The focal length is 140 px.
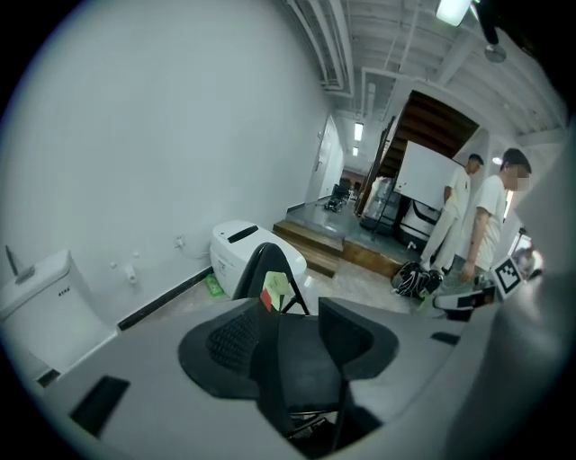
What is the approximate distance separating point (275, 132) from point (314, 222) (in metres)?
1.493

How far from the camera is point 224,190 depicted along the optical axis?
3.275 feet

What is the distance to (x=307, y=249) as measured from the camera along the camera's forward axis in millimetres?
1765

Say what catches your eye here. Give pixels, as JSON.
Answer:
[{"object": "dark seat", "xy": [302, 369]}, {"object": "backrest", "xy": [262, 269]}]

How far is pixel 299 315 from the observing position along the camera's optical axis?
1.897 ft

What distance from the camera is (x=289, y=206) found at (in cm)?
232.9

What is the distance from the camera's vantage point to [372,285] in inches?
58.58

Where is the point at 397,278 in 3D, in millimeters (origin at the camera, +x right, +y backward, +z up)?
(1399, -1455, -609)

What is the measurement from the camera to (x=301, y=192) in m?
2.640

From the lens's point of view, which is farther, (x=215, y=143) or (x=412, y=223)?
(x=412, y=223)

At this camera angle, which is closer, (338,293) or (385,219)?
(338,293)

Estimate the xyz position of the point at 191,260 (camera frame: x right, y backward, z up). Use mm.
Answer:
(-767, -908, -222)

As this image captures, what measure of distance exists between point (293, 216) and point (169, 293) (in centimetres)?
194.8

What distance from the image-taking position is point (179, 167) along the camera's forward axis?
2.024 feet

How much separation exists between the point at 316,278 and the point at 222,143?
4.990 ft

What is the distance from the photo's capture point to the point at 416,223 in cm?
204.7

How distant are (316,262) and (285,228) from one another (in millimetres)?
705

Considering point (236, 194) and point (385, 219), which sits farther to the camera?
point (385, 219)
